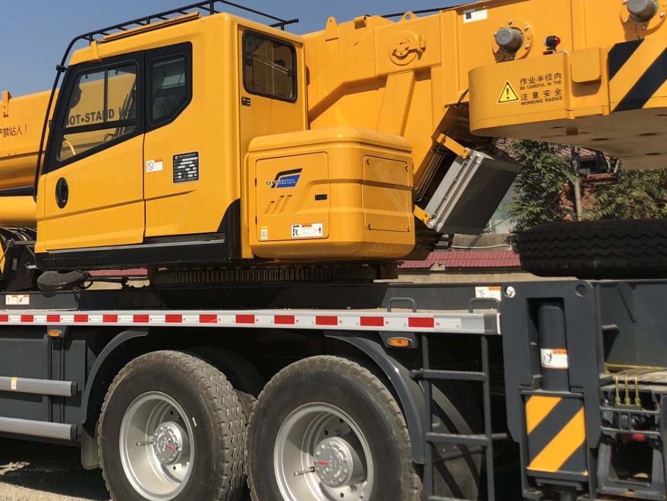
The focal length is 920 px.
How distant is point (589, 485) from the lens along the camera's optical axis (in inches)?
190

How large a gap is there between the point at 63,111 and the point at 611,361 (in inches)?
184

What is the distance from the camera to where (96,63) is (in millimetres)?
7207

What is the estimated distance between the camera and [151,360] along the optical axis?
6587 mm

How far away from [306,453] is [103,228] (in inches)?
93.3

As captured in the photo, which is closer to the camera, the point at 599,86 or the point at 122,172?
the point at 599,86

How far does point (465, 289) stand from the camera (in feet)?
18.4

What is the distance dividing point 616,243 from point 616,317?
24.0 inches

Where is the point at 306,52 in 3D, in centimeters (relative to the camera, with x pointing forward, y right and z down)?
(707, -21, -153)

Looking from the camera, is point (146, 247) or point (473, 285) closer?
point (473, 285)

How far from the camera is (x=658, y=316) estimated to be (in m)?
5.10

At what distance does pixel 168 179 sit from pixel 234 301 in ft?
3.49

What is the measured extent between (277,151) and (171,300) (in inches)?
68.7

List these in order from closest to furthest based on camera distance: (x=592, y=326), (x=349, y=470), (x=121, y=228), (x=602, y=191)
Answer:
(x=592, y=326), (x=349, y=470), (x=121, y=228), (x=602, y=191)

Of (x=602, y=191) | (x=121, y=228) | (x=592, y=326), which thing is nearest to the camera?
(x=592, y=326)

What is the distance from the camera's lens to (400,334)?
5456mm

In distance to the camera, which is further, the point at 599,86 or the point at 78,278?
the point at 78,278

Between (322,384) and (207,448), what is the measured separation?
40.7 inches

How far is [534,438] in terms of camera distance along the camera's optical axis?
5.01m

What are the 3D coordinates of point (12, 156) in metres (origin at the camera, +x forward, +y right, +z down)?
(8.99, -3.21, -0.93)

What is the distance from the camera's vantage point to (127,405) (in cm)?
672

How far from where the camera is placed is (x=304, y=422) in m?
5.91

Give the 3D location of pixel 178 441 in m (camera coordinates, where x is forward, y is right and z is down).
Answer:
(6.56, -1.10, 1.35)
